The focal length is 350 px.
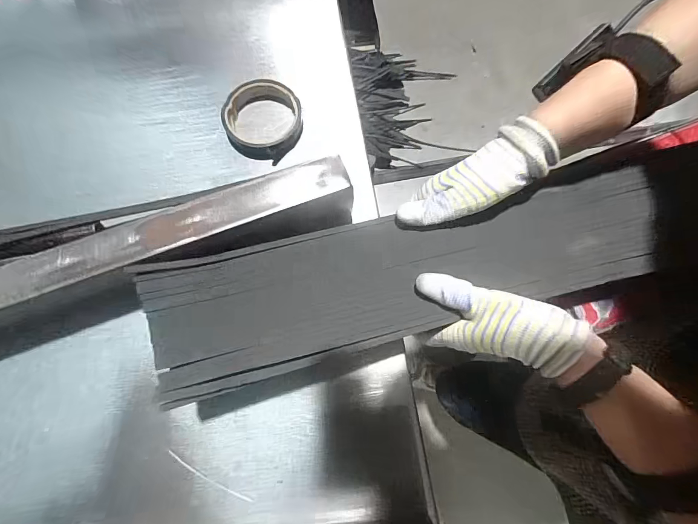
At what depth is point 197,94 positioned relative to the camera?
42.6 cm

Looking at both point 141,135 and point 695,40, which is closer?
point 695,40

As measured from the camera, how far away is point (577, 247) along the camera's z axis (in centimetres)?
32.8

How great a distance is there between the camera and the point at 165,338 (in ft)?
0.970

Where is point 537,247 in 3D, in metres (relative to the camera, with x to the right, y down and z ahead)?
(0.179, -0.013, 0.328)

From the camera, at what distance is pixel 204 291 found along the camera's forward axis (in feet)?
1.014

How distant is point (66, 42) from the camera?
1.448 feet

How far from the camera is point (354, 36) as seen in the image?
1.333 meters

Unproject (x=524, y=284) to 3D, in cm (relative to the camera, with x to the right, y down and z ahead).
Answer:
(16.1, 2.1, 31.8)

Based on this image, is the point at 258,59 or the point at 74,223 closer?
the point at 74,223

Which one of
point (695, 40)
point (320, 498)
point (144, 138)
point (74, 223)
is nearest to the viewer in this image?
point (695, 40)

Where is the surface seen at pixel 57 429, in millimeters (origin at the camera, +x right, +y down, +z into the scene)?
(-290, 166, 343)

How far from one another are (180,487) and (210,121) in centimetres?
39.9

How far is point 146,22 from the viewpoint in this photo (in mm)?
445

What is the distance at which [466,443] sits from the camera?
1.126 meters

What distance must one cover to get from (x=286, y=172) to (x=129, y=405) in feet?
0.924

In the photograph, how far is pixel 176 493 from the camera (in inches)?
13.10

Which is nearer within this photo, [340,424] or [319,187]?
[319,187]

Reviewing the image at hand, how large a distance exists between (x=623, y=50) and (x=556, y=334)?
22.1 centimetres

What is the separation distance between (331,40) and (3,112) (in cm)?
41.2

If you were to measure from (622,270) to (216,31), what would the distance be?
53.5 centimetres

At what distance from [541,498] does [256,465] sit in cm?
109.5

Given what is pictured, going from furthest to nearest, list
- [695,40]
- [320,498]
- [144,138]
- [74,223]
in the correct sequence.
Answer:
[144,138] > [74,223] > [320,498] > [695,40]
